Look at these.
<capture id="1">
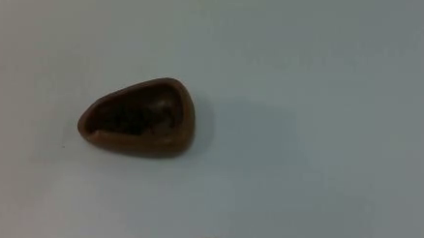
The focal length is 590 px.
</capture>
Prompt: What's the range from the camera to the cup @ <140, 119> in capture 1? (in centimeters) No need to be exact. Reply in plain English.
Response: It's roughly 50cm from the lens.

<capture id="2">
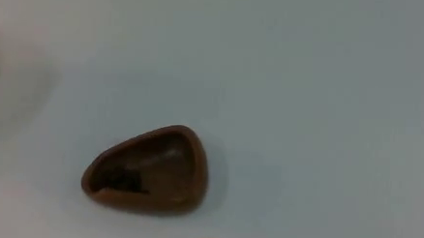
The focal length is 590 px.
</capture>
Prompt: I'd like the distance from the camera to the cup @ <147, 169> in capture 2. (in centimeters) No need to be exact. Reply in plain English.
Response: Estimated at 47cm.

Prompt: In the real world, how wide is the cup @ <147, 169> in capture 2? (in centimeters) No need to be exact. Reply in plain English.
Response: 9cm or so.

